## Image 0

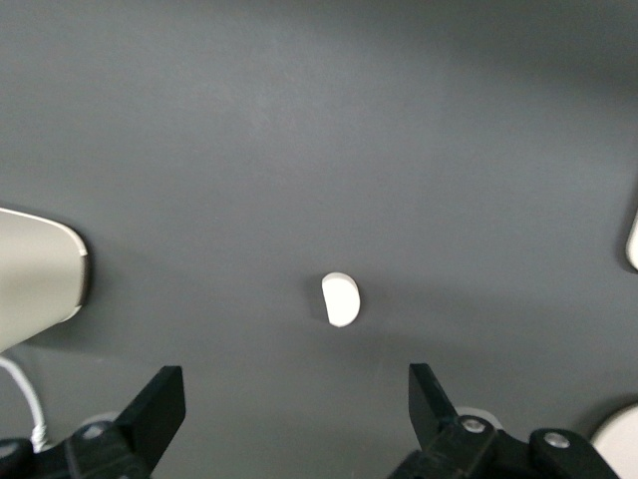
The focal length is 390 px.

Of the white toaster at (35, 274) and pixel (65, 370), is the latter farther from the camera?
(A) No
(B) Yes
B
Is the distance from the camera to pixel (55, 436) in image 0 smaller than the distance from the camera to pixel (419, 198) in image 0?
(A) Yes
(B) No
B
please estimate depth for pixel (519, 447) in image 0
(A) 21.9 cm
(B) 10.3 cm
B
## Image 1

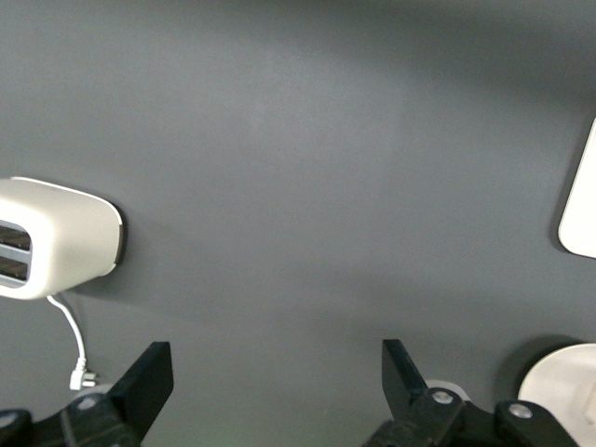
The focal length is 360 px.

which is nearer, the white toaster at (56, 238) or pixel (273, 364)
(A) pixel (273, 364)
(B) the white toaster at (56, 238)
B
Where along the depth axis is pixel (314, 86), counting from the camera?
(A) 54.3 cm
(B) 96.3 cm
A
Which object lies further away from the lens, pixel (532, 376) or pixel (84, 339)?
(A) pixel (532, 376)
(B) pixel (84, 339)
B
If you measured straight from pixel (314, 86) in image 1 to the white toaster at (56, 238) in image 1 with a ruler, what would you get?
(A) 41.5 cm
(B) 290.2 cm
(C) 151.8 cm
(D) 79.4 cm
A
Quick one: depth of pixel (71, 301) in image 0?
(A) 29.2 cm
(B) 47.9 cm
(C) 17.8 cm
B
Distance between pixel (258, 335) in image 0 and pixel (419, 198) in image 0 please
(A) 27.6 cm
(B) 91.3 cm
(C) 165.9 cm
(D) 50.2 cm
A
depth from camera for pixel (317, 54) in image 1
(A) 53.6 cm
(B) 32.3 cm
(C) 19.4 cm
A
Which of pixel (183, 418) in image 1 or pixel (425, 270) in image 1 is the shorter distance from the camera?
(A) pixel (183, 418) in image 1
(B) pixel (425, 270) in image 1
B
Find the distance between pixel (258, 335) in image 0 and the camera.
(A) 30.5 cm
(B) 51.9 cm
B
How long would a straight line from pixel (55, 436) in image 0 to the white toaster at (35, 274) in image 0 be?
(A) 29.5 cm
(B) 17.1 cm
A
